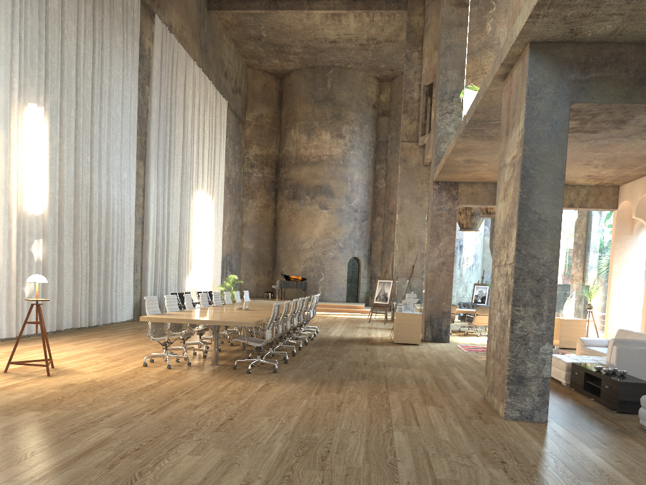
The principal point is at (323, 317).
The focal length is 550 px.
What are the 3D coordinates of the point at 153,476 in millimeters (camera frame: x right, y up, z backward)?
(-1145, -1073, -3747)

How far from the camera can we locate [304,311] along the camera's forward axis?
12016 millimetres

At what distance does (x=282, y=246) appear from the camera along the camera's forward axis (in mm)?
28056

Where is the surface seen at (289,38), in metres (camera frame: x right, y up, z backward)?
(-1.44, 11.85, -23.60)

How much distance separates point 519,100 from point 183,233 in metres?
14.6

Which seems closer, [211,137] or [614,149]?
[614,149]

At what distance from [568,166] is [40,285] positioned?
10.7 m

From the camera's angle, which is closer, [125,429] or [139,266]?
[125,429]

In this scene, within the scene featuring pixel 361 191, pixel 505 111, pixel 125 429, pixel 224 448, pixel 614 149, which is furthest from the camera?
pixel 361 191

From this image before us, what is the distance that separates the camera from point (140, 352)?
9.59 meters

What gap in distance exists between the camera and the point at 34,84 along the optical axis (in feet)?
34.1

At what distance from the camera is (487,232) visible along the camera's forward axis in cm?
2811

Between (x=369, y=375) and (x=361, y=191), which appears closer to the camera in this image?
(x=369, y=375)

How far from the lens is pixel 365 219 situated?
27.8 meters

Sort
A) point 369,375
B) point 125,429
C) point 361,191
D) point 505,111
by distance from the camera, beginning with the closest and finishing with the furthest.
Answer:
point 125,429 → point 505,111 → point 369,375 → point 361,191

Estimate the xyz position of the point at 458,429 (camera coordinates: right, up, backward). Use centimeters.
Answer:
(131, -108, -533)

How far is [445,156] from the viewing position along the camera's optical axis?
36.3 feet

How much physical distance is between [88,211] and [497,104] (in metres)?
9.20

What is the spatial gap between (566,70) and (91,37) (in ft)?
35.4

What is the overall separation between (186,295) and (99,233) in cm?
469

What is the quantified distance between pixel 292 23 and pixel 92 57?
1198cm

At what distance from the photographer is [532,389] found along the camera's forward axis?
5780 millimetres

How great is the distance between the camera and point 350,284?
2774 cm
